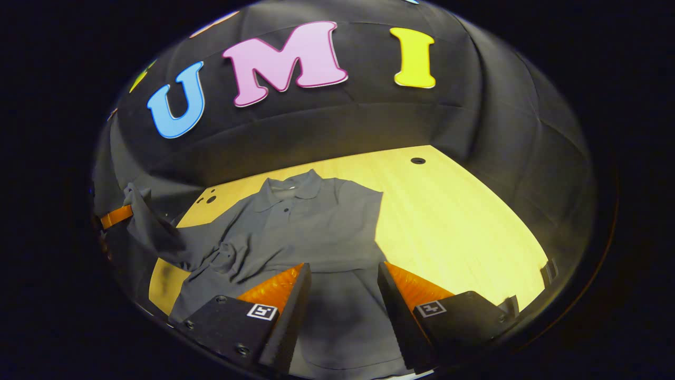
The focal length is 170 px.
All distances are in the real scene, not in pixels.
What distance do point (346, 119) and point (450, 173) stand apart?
1.294ft

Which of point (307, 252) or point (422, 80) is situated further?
point (422, 80)

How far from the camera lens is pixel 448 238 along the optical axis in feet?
0.904

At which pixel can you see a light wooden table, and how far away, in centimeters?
(448,211), 33.3 centimeters

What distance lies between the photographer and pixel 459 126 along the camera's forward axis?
0.523m

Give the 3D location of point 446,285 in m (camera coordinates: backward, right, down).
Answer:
(-0.199, 0.180, 0.172)

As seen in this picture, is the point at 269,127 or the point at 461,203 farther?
the point at 269,127

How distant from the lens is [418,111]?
49.8cm

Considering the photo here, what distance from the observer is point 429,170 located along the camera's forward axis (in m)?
0.483

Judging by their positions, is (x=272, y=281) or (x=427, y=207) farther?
(x=427, y=207)

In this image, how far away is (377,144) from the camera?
0.612 metres

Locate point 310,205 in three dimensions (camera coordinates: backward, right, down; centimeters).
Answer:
(-43.9, -7.4, 3.3)

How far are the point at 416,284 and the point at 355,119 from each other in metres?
0.551

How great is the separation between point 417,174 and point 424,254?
0.301 metres

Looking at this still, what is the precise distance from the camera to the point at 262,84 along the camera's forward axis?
0.358 meters

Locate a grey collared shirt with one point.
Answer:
(316, 227)

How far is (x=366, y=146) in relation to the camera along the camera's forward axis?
0.615m

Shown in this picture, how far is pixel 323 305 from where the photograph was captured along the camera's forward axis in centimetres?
21.0

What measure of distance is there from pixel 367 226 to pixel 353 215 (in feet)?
0.170
